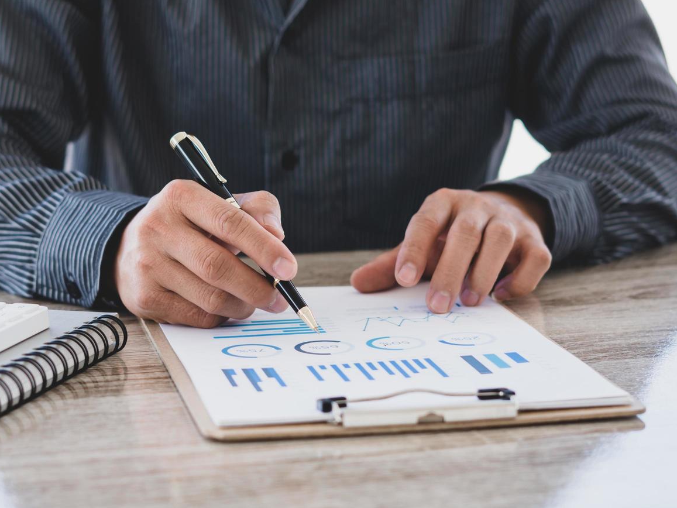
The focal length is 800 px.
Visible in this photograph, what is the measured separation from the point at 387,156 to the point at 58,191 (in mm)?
572

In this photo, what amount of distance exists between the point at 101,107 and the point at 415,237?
689 millimetres

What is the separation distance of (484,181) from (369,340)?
85 centimetres

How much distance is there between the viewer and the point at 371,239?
136 centimetres

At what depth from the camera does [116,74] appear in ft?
4.05

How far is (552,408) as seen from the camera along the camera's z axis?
573 mm

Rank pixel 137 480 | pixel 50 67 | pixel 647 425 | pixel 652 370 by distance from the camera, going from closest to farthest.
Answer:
pixel 137 480
pixel 647 425
pixel 652 370
pixel 50 67

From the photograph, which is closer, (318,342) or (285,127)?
(318,342)

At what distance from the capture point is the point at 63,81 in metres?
1.20

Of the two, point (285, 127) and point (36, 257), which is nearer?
point (36, 257)

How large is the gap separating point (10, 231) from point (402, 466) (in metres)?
0.63

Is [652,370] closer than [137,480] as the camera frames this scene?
No

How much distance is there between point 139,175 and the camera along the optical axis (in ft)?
4.29

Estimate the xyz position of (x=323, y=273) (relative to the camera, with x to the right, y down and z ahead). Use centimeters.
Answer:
(-2, 2, 99)

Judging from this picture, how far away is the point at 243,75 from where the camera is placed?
1.22 meters

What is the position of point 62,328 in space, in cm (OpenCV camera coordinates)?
(-23, 6, 67)

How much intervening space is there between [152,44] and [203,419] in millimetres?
855

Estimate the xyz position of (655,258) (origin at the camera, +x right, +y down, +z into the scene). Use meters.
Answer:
(0.43, 0.01, 1.10)

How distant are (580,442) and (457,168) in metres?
0.90

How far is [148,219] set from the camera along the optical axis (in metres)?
0.76

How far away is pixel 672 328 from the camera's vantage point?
79 centimetres

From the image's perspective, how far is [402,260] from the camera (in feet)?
2.81

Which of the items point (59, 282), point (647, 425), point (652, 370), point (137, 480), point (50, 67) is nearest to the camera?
point (137, 480)
